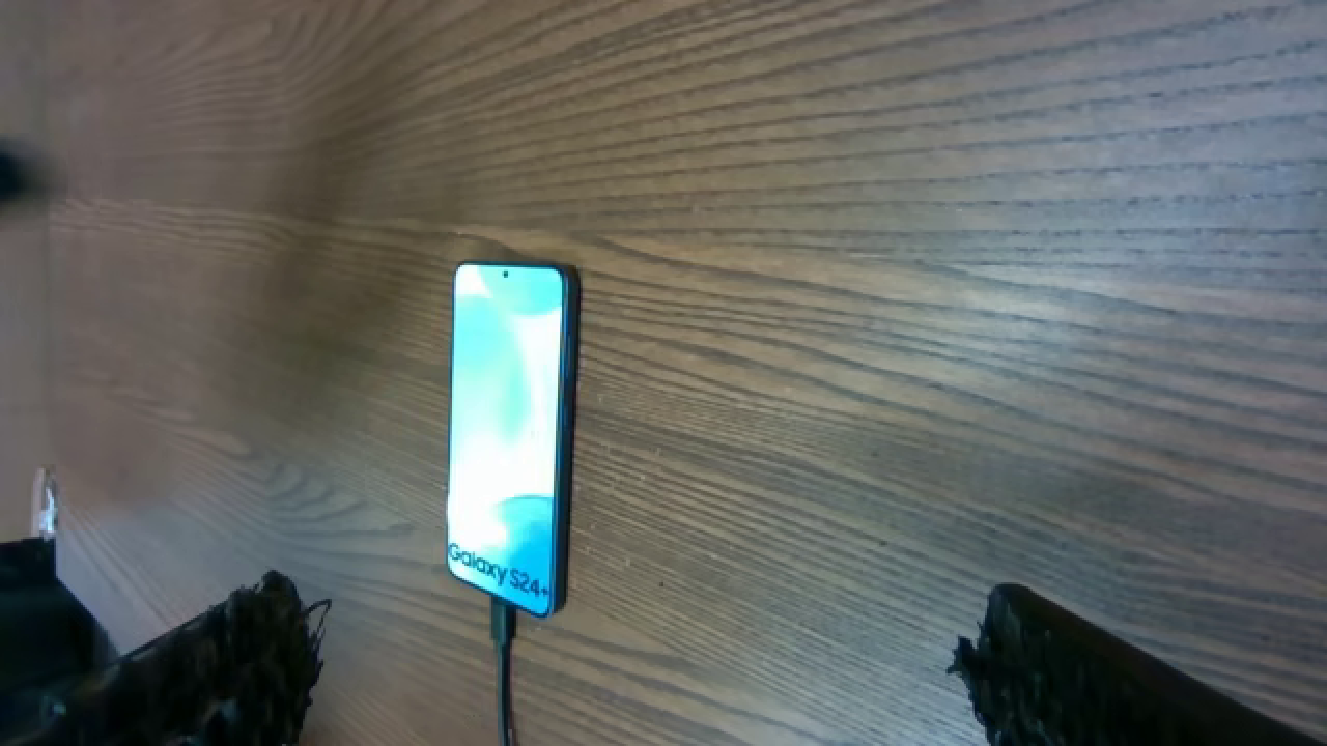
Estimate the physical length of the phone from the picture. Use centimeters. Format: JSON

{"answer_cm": 15.6}

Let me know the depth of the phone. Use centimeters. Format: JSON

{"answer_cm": 30.0}

